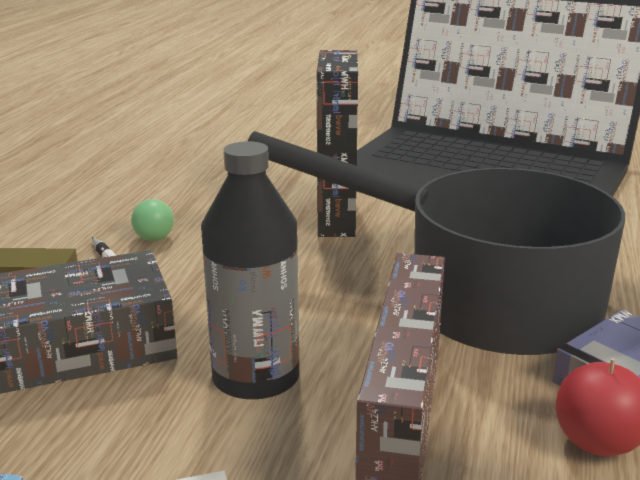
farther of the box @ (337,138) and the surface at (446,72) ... surface at (446,72)
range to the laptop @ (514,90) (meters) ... 1.061
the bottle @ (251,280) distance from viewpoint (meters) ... 0.555
